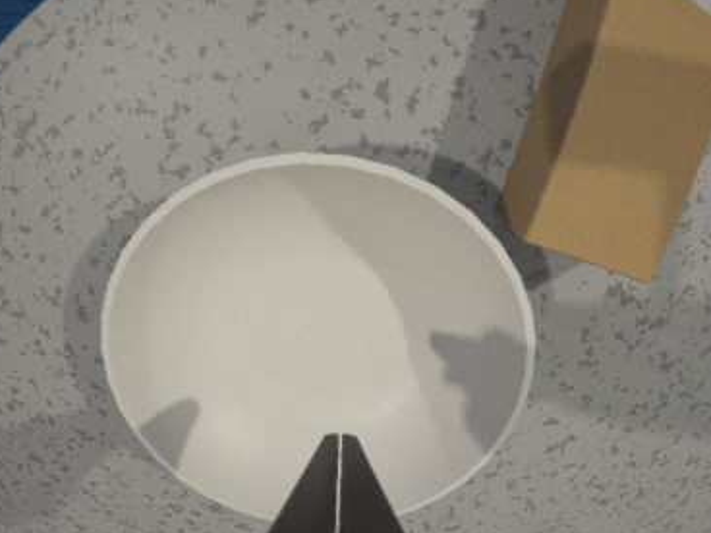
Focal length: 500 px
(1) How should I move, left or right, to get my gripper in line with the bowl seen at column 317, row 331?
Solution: left
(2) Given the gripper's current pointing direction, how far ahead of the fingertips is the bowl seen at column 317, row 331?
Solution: approx. 72 millimeters
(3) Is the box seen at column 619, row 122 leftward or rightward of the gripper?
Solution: right
